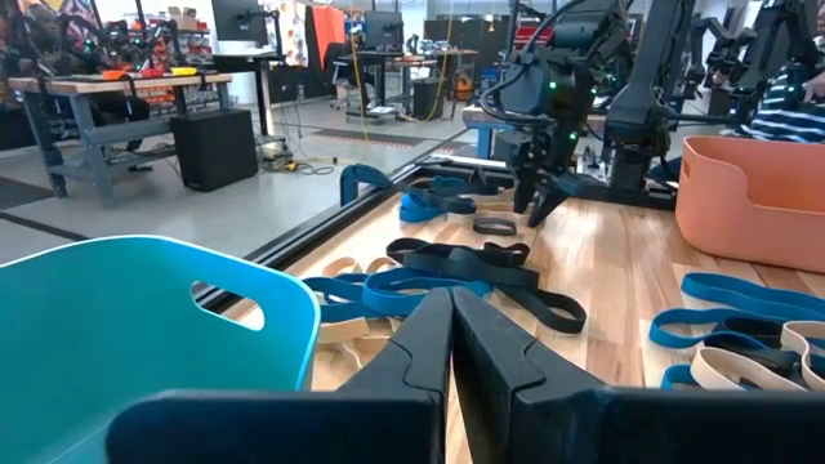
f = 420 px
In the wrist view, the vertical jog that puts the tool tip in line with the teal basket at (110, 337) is 9.6 cm down.
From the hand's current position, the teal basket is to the left.
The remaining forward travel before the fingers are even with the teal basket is 13.0 cm.
